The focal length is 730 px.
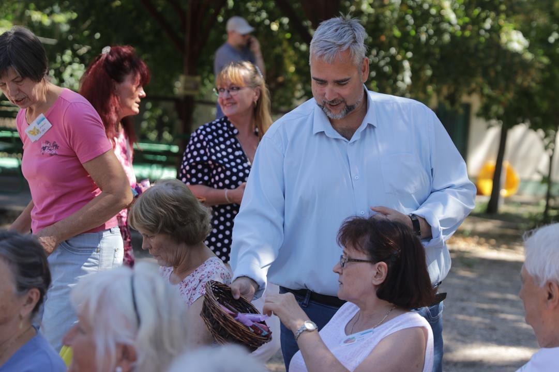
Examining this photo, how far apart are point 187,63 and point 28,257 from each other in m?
8.62

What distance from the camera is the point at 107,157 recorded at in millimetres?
3211

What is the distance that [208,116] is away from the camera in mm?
13656

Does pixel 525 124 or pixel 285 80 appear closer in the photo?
pixel 285 80

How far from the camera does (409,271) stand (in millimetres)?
2648

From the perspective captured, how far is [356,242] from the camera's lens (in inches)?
106

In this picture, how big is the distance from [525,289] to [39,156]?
6.92 feet

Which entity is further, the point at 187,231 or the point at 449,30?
the point at 449,30

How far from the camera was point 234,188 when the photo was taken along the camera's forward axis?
4.04 metres

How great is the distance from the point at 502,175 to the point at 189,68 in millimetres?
8521

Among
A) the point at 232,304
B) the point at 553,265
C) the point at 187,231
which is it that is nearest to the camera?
the point at 553,265

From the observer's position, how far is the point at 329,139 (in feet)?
9.98

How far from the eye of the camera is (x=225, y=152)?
13.4 feet

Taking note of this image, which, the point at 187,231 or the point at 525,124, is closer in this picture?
the point at 187,231

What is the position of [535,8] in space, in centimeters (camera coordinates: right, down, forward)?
(387, -268, 1094)

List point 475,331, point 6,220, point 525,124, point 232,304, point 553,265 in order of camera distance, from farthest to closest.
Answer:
1. point 525,124
2. point 6,220
3. point 475,331
4. point 232,304
5. point 553,265

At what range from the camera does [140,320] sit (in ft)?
6.16

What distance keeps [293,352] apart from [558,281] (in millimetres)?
1249

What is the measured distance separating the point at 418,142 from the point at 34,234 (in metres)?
1.70

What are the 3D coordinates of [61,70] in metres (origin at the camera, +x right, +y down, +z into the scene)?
(-3.35, -1.79, 11.17)

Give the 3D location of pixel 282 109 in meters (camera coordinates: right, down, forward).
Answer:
(0.04, -1.24, 11.76)

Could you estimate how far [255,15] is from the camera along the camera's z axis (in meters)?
11.5

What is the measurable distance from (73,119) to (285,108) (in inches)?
343
